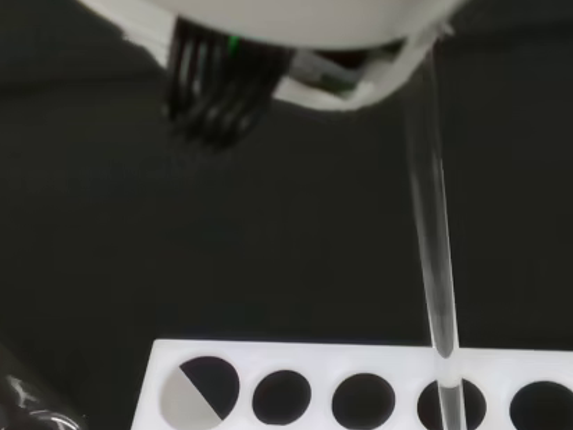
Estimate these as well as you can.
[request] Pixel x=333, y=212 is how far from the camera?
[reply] 17.8 inches
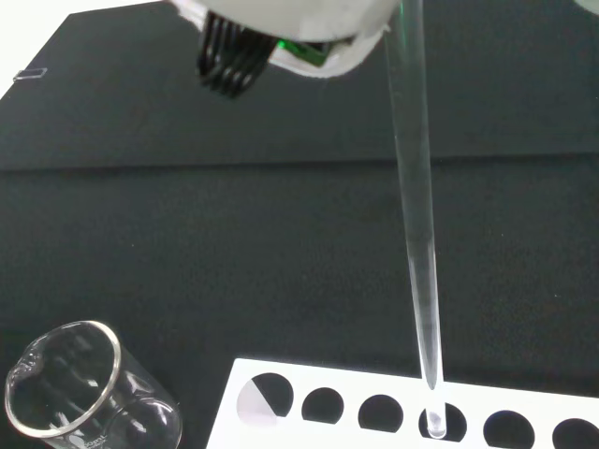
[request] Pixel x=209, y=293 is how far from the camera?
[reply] 18.3 inches
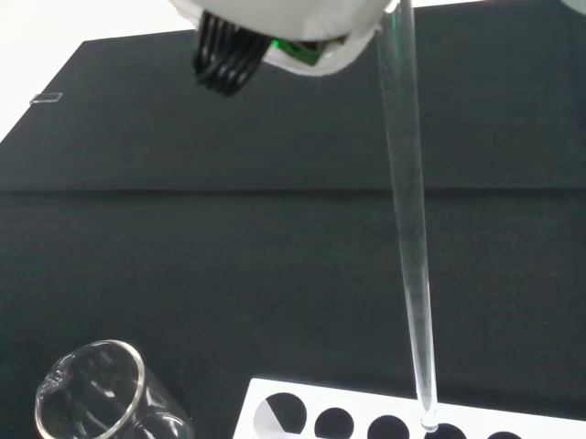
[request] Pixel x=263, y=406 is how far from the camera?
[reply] 13.0 inches
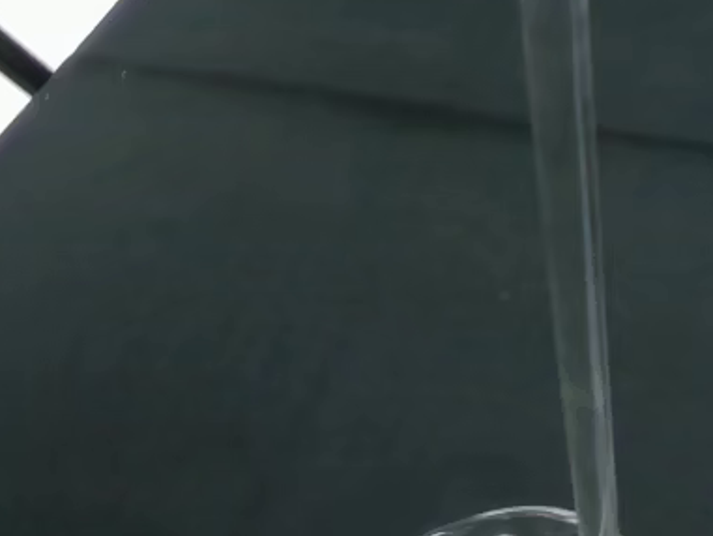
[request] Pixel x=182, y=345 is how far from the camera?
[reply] 19.5 inches
